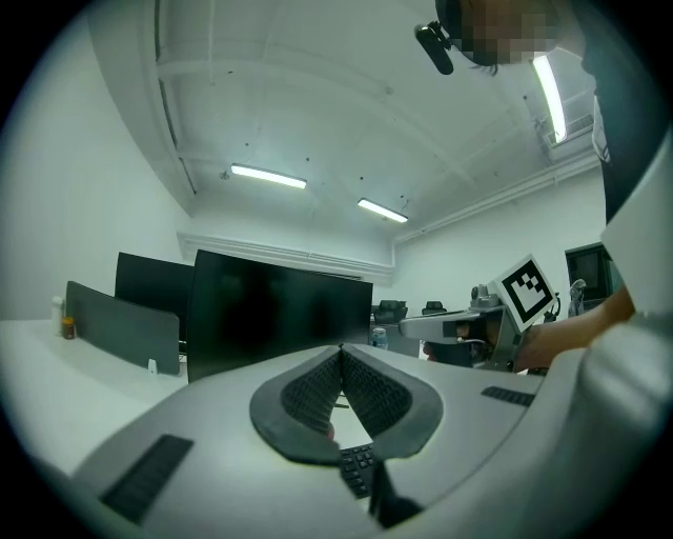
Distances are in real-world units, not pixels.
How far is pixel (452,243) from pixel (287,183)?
3.43 meters
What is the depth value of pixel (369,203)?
2.78 meters
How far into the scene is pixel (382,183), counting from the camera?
2.98 meters
